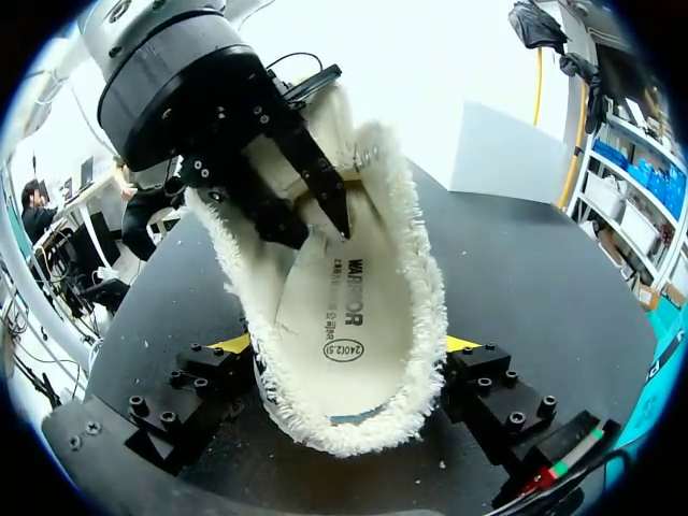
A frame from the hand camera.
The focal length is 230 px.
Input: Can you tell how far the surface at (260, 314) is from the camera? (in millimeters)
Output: 91mm.
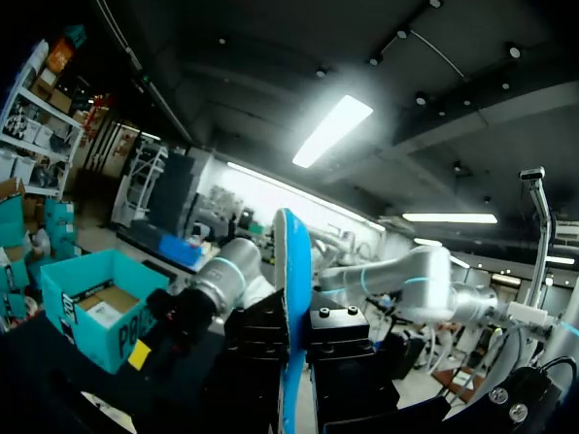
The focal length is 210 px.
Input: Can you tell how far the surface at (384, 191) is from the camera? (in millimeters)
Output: 4190mm.
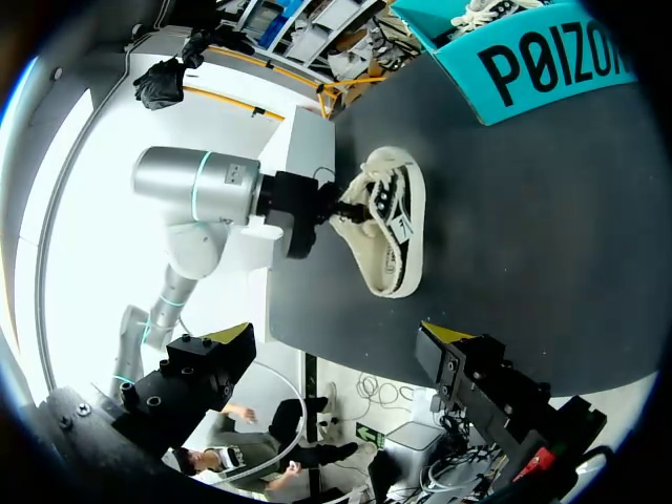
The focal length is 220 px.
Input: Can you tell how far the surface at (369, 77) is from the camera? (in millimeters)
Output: 1677mm.
